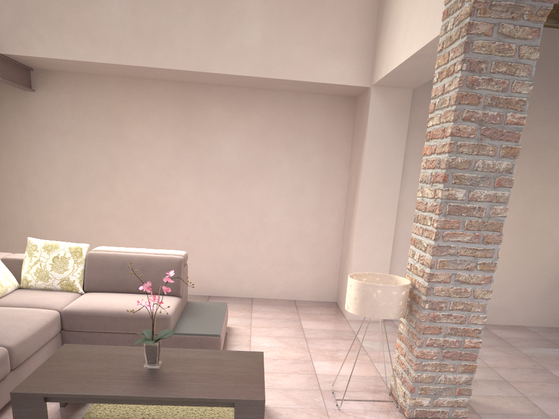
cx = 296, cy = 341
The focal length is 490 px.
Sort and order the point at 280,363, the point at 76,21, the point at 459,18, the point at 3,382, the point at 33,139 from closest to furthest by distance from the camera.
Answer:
the point at 459,18 → the point at 3,382 → the point at 280,363 → the point at 76,21 → the point at 33,139

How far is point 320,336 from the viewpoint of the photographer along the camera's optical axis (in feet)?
15.2

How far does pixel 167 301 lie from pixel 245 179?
2.16 m

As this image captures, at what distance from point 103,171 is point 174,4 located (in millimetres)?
1805

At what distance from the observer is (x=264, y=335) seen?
4.53 metres

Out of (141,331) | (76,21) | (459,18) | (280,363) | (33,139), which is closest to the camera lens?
(459,18)

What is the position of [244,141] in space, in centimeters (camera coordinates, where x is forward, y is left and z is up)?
(531, 55, 215)

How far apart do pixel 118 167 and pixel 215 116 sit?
1168mm

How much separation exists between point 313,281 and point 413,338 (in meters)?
2.94

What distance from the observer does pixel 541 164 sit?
4957mm

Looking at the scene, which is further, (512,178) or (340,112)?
(340,112)

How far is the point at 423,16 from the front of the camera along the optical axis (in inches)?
124

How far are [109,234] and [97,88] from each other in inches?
58.0

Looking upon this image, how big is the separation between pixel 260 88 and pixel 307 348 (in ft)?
9.38

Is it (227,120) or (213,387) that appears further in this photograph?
(227,120)

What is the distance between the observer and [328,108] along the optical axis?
527 centimetres

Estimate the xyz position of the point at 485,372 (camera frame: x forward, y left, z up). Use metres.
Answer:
(4.01, -1.53, -0.25)

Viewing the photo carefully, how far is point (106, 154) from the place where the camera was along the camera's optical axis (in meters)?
5.25

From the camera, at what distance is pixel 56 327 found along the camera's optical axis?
137 inches

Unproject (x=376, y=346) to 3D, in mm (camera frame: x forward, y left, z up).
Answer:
(4469, -724, -41)

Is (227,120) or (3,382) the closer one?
(3,382)

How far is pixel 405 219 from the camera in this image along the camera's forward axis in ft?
16.5

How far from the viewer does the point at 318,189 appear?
218 inches
